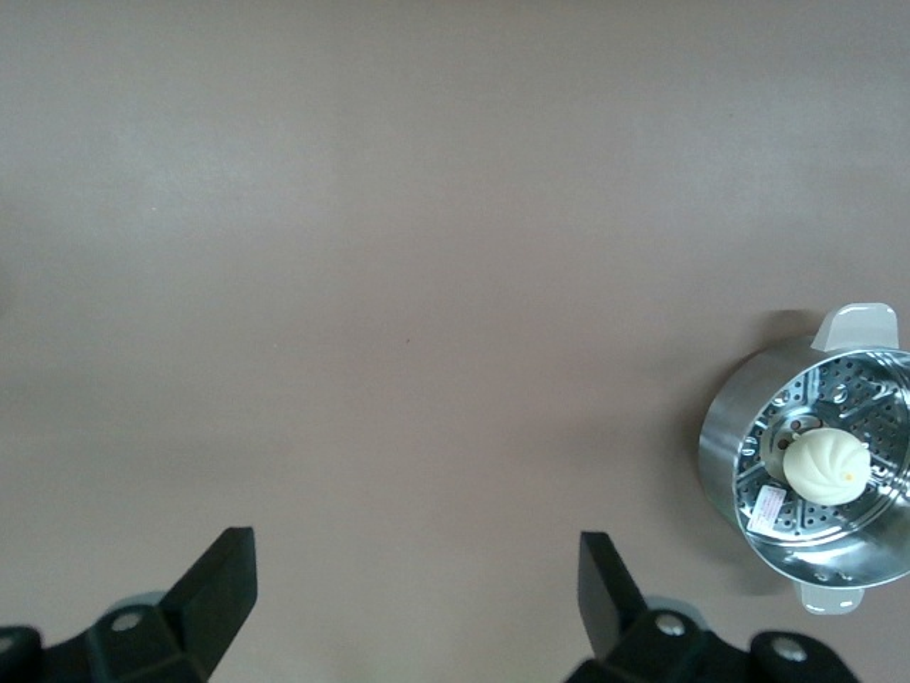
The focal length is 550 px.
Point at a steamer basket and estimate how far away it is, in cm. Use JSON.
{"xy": [795, 524], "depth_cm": 60.4}
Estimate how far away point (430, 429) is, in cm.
57.7
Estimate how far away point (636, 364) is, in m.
0.567
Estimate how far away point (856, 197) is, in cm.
53.8
